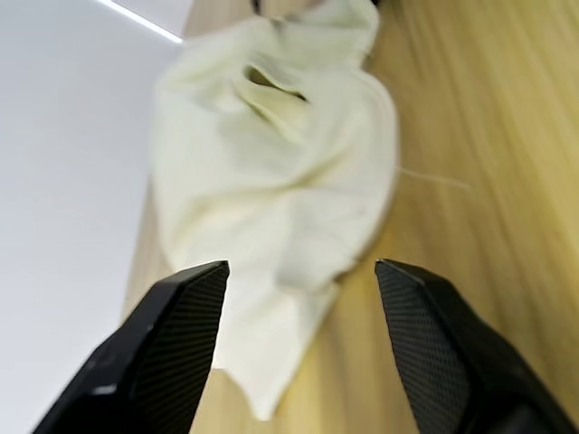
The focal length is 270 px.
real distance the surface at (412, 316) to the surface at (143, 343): 6.4 cm
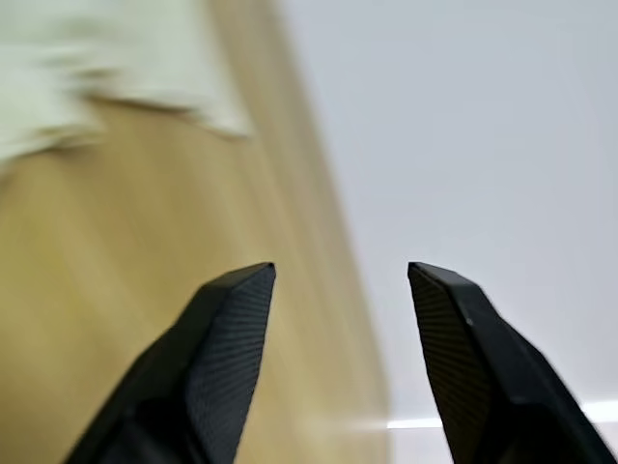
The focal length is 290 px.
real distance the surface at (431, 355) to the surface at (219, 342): 5.6 cm
